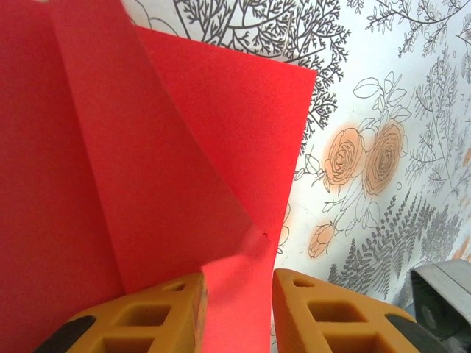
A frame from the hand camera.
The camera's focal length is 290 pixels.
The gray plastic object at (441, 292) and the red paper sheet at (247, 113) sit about 110 mm from each other.
